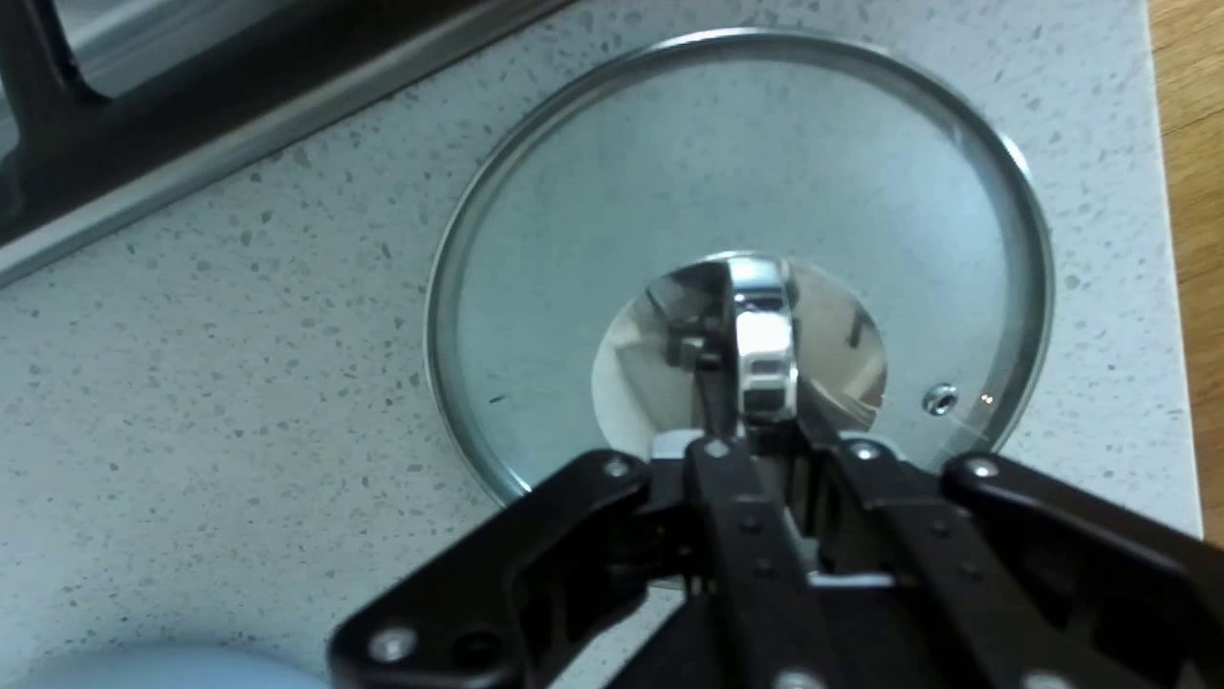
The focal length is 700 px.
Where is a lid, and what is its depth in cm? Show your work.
Position in the image: (762, 142)
Opposite edges: (434, 277), (1045, 232)
Span in pixels = sqrt((1045 - 434)^2 + (277 - 232)^2) = 613 px
Physical span: about 17.7 cm
Depth = focal length * physical span / span in pixels = 700 * 17.7 / 613 = 20.2 cm
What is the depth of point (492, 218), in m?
0.196
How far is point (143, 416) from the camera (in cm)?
21.2
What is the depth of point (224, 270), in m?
0.196
